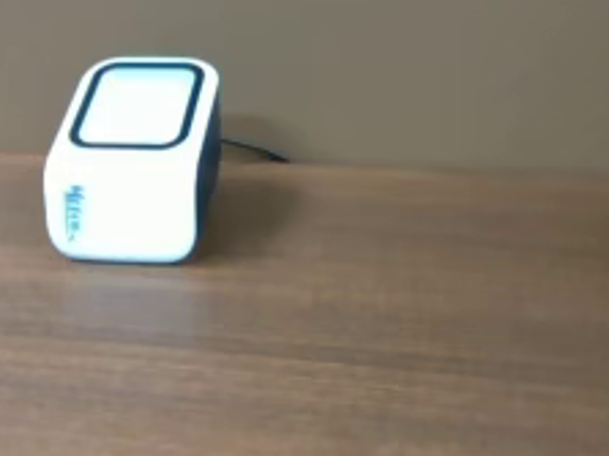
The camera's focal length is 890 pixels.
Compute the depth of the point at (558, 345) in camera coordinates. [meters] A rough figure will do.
Approximately 0.44 m.
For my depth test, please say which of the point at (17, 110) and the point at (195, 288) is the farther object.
The point at (17, 110).
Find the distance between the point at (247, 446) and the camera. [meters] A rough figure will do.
Approximately 0.38 m.
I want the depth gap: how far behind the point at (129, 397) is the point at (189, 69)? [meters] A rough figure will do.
Approximately 0.15 m.
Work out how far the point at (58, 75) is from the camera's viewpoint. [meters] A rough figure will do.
Approximately 0.64 m.
